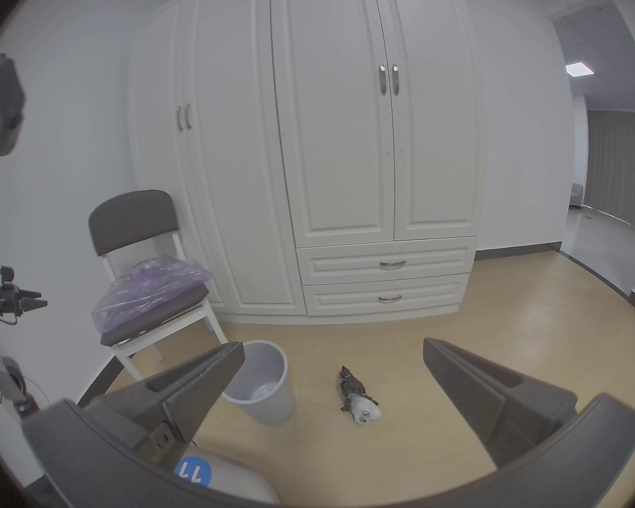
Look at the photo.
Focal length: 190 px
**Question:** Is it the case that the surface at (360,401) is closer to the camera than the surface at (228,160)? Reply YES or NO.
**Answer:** YES

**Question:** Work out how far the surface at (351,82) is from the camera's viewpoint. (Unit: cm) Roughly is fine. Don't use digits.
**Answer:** fifty-one centimetres

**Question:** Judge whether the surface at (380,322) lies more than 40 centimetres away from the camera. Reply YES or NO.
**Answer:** YES

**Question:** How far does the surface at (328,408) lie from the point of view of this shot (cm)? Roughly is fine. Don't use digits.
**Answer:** fifty-nine centimetres

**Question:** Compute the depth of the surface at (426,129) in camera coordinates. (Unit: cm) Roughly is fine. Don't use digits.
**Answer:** fifty-five centimetres

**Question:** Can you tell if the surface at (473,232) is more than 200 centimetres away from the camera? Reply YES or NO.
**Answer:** NO

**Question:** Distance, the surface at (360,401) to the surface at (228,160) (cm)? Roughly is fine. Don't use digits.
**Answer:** ninety-seven centimetres

